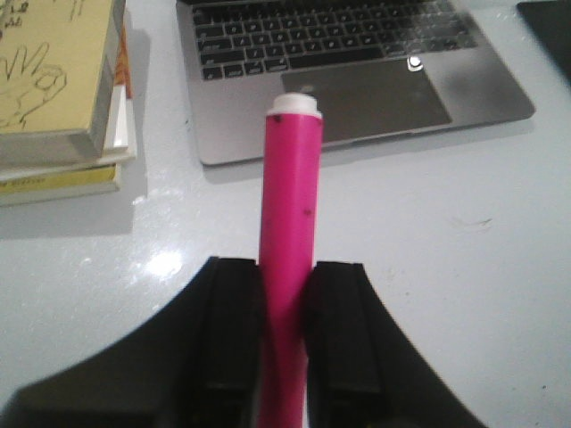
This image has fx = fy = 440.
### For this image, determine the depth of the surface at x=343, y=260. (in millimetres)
318 mm

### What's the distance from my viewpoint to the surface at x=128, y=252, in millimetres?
312 mm

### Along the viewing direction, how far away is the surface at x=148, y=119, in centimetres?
38.0 cm

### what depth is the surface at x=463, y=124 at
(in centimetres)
38.4 cm

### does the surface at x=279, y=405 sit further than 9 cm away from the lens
yes

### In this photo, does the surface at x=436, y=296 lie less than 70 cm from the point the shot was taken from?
yes

